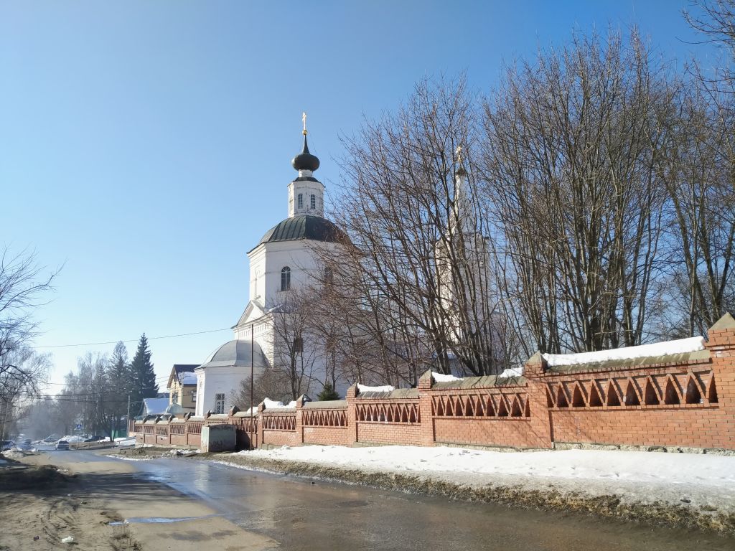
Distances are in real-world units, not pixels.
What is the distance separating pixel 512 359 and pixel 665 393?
896cm

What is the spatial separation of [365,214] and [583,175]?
20.7ft

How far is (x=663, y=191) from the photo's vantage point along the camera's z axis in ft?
45.3

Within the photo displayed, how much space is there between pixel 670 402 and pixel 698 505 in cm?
274

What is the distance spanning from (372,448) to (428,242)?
6008 millimetres

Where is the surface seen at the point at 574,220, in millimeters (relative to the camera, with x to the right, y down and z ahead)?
(4780, -1268, 13016)

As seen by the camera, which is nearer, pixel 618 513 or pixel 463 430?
pixel 618 513

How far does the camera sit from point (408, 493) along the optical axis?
961cm

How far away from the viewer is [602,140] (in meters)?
13.2

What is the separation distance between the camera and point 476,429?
40.4ft

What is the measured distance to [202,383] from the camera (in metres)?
47.5

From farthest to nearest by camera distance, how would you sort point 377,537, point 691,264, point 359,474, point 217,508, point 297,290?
point 297,290
point 691,264
point 359,474
point 217,508
point 377,537

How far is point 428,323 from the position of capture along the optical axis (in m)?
16.8

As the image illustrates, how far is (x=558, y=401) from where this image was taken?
10.4 meters

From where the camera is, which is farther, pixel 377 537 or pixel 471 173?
pixel 471 173

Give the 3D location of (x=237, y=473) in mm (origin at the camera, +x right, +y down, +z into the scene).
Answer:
(-3598, 5511, 15656)

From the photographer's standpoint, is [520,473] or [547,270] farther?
[547,270]

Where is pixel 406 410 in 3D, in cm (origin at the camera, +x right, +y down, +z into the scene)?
(103, 355, 1486)

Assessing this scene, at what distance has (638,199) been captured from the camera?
13633mm

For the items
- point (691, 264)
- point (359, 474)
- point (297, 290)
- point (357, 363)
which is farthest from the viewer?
point (297, 290)

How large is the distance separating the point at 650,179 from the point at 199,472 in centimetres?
1484

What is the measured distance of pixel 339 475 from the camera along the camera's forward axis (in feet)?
41.5

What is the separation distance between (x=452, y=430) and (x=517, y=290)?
3923 mm
